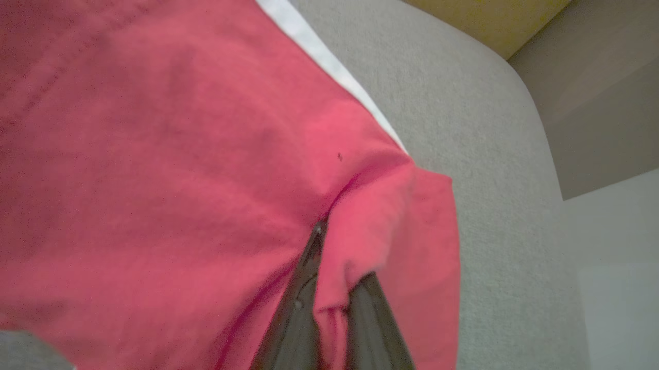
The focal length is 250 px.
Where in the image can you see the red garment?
(180, 154)

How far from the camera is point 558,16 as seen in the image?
1.111ft
